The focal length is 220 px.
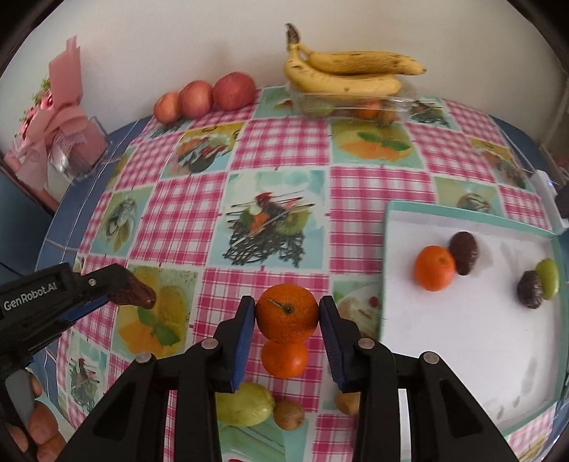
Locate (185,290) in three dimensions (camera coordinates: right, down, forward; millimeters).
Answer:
(-99, 58, 199)

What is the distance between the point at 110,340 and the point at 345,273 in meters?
0.278

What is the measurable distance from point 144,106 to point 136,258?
43.3 centimetres

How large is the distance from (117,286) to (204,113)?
1.138ft

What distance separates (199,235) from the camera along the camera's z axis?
0.744 ft

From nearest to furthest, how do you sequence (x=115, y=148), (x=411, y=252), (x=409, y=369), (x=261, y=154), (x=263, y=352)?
(x=409, y=369) < (x=263, y=352) < (x=411, y=252) < (x=261, y=154) < (x=115, y=148)

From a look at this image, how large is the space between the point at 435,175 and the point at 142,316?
366mm

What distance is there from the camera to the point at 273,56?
32.1cm

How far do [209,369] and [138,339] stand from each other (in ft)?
0.612

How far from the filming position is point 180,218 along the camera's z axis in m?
0.243

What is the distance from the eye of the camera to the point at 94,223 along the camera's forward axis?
28.0 cm

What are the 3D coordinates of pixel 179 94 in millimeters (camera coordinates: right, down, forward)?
(-194, -260, 325)

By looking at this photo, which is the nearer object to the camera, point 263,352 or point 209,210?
point 263,352

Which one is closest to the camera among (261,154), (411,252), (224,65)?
(411,252)

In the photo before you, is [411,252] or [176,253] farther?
[176,253]

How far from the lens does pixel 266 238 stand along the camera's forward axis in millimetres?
213

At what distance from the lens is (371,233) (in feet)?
0.651

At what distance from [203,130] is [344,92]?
0.750 feet

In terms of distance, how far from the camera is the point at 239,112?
34.2 centimetres

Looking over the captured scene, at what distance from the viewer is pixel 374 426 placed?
0.036 metres

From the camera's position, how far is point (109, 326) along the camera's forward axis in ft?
0.618

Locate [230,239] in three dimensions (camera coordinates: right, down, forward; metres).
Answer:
(-0.054, 0.008, 0.219)

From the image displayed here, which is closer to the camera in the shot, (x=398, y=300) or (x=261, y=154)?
(x=398, y=300)
